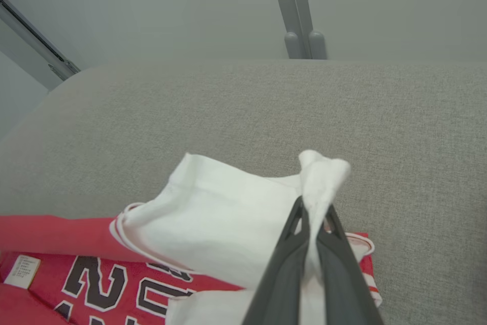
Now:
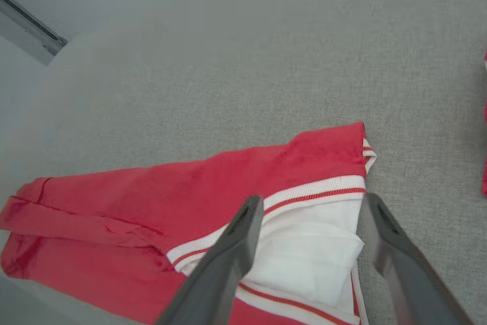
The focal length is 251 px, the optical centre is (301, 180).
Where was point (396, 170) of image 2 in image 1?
[400, 313]
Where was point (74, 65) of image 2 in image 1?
[71, 106]
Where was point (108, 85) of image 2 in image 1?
[102, 139]
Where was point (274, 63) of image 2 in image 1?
[278, 154]
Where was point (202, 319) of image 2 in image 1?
on the gripper
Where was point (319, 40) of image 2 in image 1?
[326, 137]
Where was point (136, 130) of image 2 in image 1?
[121, 201]
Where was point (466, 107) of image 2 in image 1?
[477, 247]
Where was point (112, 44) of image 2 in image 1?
[115, 93]
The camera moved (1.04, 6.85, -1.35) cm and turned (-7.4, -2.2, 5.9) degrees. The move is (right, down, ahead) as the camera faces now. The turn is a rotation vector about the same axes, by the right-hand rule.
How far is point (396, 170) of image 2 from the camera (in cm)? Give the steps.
In image 1: (400, 313)
Lens distortion: small
With the camera's turn undone = (400, 313) rotated by (7.4, 2.2, -5.9) degrees = (417, 265)
Parallax in y = 265 - 170 = 95 px
Pixels from centre = 265 - 180 = 85 px
Depth = (focal length * move down - pixels from centre * move ahead) / parallax = (251 * 6.85 - 85 * (-1.35)) / 95 = (1719.35 - (-114.75)) / 95 = 1834.1 / 95 = 19.3 cm
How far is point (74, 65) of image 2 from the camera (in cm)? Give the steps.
In image 1: (71, 106)
Lens distortion: too large to triangulate
Estimated depth ~ 45.2 cm
